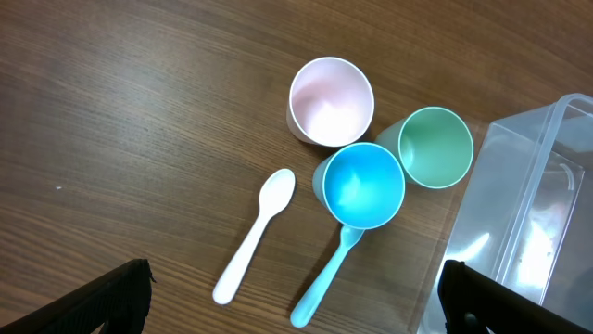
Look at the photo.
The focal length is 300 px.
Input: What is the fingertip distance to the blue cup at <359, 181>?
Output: Roughly 25.1 cm.
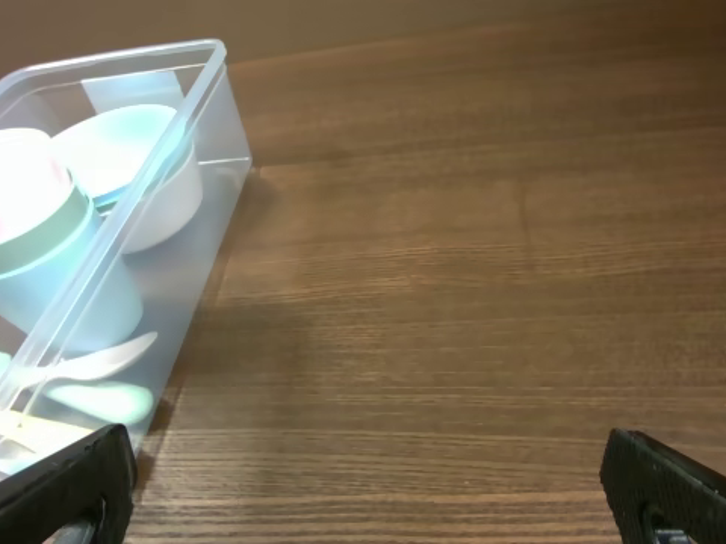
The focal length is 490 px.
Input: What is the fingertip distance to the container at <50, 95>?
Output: Roughly 42.9 cm.
